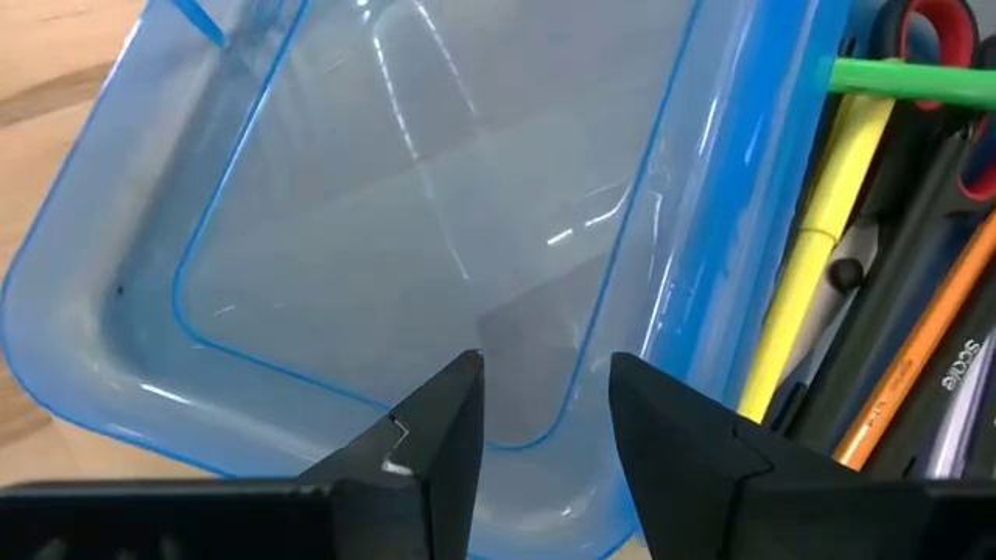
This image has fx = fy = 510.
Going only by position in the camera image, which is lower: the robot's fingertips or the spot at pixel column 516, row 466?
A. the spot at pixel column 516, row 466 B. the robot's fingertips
A.
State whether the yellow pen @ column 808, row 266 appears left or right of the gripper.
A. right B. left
A.
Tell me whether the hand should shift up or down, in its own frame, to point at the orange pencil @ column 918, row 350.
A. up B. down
B.
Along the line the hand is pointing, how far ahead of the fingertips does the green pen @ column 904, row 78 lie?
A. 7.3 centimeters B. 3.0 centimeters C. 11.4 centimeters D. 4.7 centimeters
A.
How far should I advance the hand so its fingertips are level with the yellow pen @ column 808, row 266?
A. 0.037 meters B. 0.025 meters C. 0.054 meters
C.
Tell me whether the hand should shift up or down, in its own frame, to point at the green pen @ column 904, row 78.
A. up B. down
A.
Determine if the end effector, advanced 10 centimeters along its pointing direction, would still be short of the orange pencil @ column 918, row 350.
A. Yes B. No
B.
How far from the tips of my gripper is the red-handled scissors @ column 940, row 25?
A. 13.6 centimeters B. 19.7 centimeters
B.
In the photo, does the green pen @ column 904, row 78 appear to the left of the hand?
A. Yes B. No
B.
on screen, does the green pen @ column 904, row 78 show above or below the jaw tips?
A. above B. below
A.
